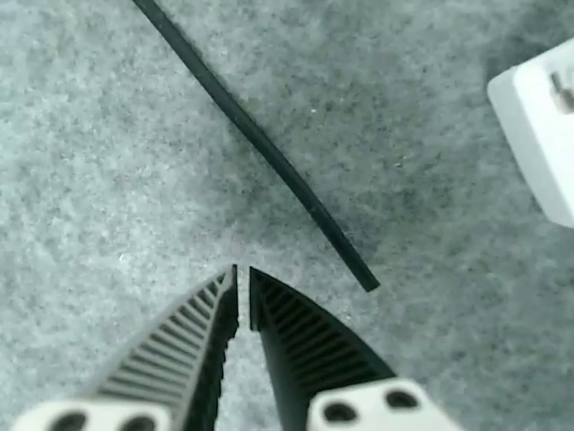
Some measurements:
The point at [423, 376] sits 14.4 centimeters from the camera.
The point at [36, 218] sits 14.3 centimeters from the camera.
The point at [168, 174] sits 13.4 centimeters from the camera.
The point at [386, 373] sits 8.5 centimeters from the camera.
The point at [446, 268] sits 13.4 centimeters from the camera.
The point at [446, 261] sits 13.3 centimeters from the camera.
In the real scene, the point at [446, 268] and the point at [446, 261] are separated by 0.2 centimeters, point to point.
